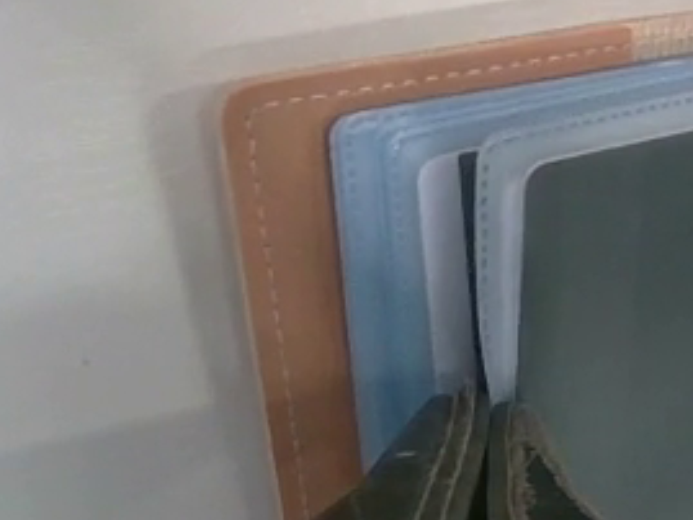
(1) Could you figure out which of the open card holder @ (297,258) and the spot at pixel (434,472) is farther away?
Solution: The open card holder @ (297,258).
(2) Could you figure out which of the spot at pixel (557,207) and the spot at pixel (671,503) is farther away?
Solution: The spot at pixel (671,503).
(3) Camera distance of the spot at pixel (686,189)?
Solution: 15.2cm.
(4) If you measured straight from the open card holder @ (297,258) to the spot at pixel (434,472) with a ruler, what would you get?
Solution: 5.4cm.
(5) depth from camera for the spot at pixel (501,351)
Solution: 15.4cm.
